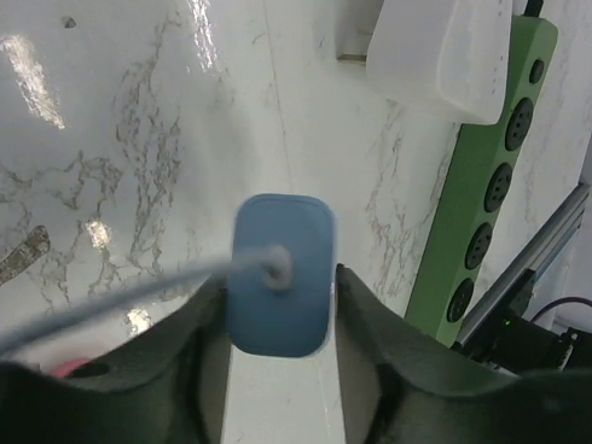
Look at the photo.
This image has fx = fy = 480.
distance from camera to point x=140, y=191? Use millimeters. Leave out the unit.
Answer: 163
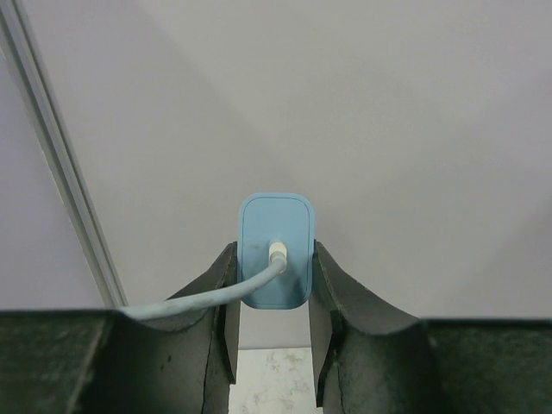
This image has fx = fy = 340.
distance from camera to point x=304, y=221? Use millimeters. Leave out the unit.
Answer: 125
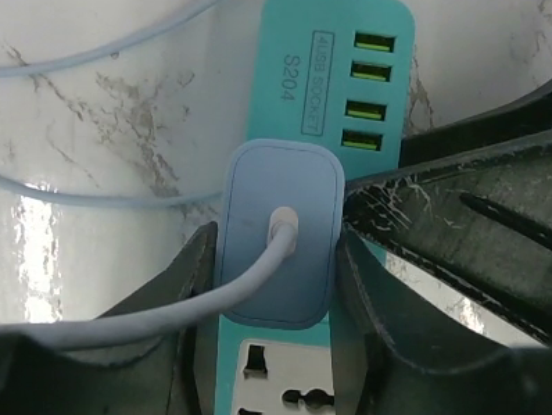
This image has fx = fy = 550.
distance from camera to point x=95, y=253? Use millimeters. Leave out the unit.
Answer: 193
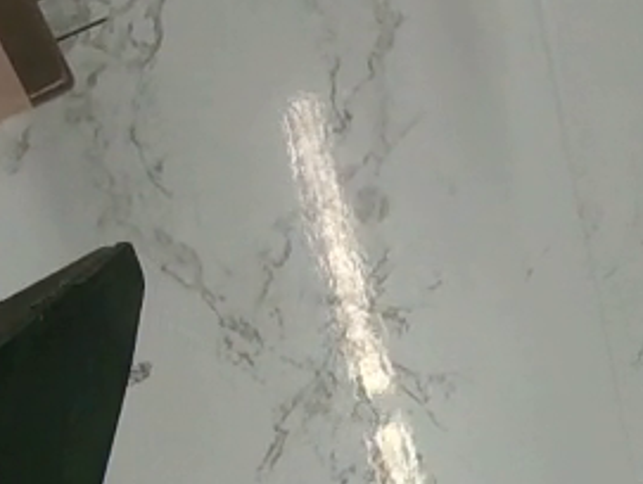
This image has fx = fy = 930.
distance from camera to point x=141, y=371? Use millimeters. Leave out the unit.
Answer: 305
